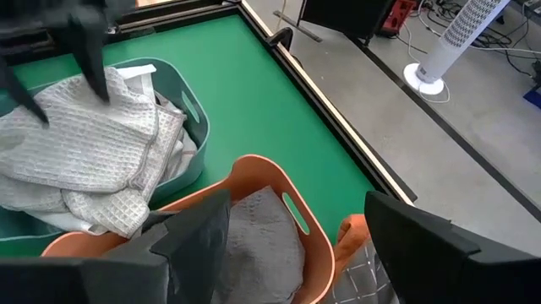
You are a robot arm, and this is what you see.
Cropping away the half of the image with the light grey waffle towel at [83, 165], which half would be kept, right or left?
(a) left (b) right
(b) right
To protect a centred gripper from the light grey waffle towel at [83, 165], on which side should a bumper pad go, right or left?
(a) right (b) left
(b) left
